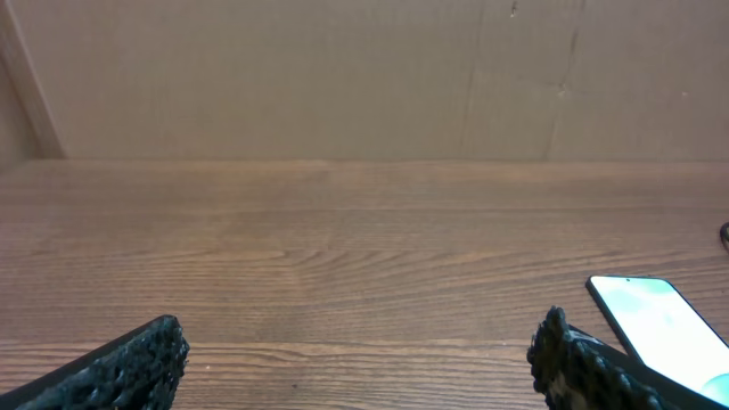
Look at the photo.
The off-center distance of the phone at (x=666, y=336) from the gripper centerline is 244 millimeters to the right.
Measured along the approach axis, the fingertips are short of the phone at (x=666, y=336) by 149 millimeters.
